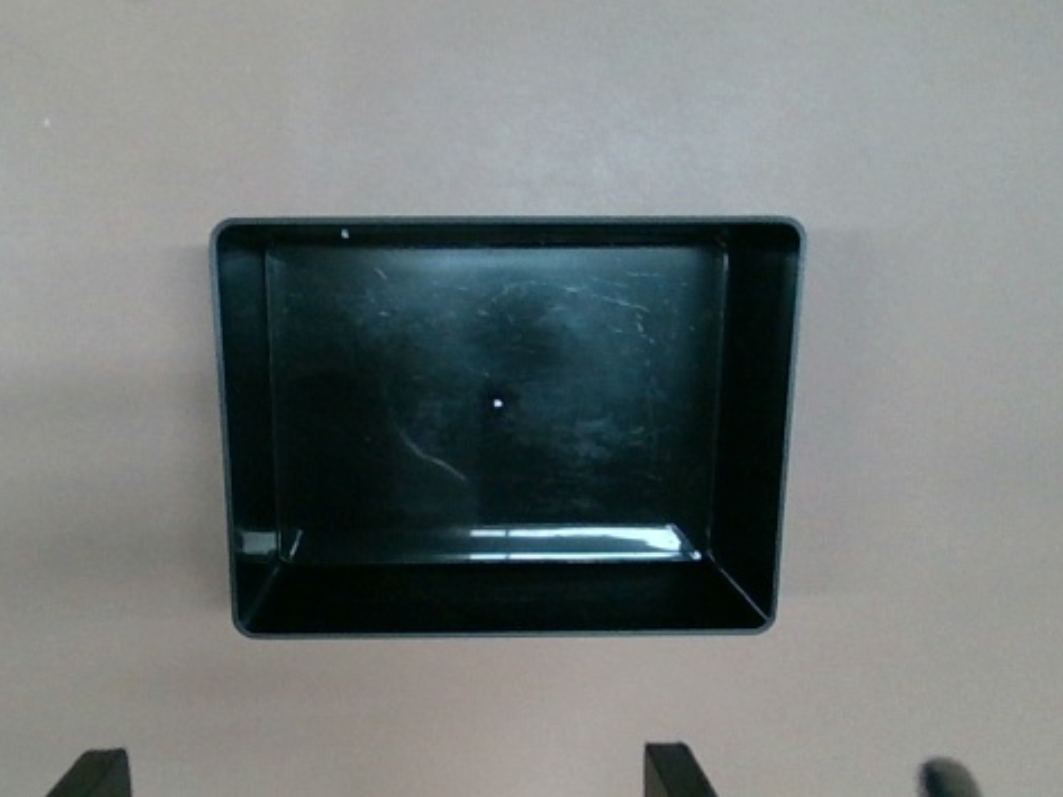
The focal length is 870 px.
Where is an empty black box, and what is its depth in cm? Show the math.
Pixel: (234, 441)
Edge pixels: (223, 427), (787, 427)
Span in the image = 787 - 223 = 564 px
Actual span: about 32.9 cm
Distance from the camera = focal length * actual span / span in the image = 870 * 32.9 / 564 = 50.8 cm
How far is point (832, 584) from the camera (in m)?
0.615
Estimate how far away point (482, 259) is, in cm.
56.7
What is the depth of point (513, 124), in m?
0.550
